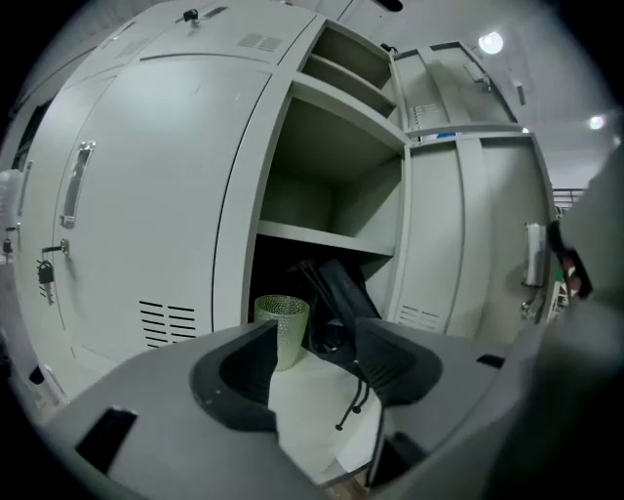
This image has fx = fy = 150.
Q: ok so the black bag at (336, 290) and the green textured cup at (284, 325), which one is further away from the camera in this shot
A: the black bag
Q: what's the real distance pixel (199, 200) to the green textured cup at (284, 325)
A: 17 cm
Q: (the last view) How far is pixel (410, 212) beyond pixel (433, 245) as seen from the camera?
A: 3 cm
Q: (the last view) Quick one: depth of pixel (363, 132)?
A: 23 cm
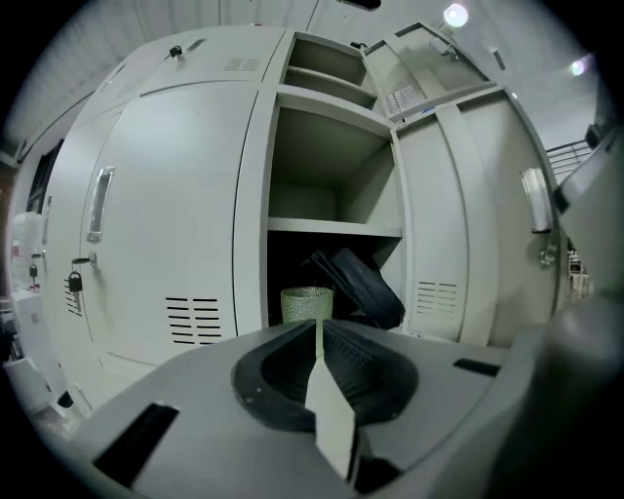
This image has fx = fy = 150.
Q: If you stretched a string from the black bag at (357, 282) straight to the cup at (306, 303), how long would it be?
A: 9 cm
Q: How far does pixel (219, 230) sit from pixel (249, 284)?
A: 7 cm
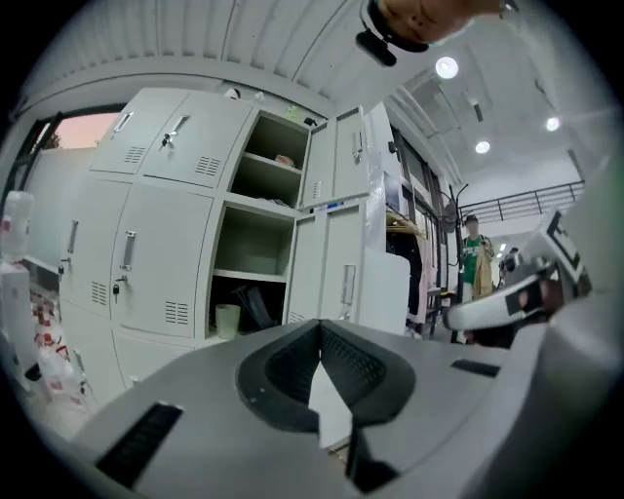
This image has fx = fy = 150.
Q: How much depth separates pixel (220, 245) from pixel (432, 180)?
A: 311 cm
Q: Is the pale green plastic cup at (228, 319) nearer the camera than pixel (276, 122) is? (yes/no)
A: yes
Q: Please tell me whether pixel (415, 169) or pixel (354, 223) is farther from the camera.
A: pixel (415, 169)
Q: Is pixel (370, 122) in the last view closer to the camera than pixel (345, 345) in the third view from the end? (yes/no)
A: no
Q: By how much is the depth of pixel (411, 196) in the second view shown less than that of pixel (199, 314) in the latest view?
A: 9 cm
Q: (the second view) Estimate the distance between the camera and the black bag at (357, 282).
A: 23 cm
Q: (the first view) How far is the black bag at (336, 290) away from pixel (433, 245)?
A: 18 cm
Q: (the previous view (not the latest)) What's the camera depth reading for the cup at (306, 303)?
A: 18 cm
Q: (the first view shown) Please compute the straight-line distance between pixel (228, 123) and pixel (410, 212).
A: 31 cm
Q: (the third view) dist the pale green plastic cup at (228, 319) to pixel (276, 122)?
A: 79 cm
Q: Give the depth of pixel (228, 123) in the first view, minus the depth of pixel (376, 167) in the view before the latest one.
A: -24 cm
